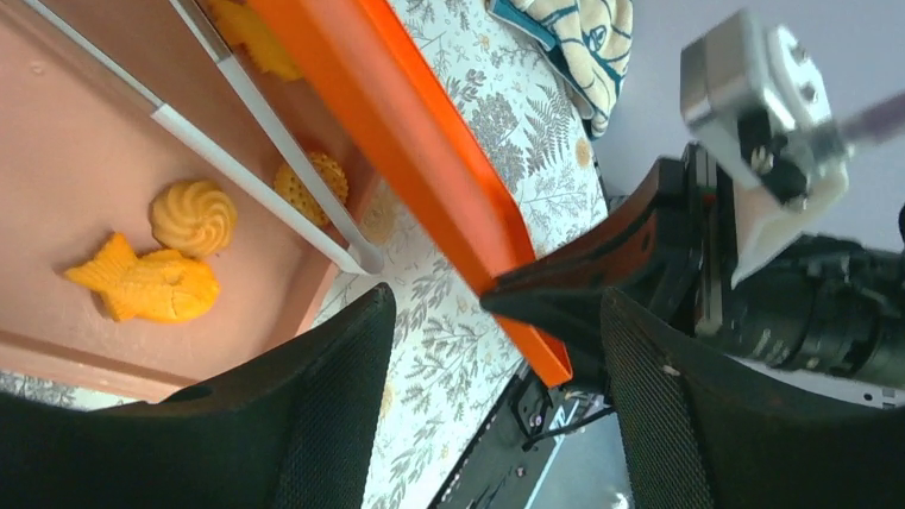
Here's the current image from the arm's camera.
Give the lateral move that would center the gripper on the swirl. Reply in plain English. It comes to 15.9 centimeters to the left.
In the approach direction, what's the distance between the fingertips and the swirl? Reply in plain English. 9.1 centimeters forward.
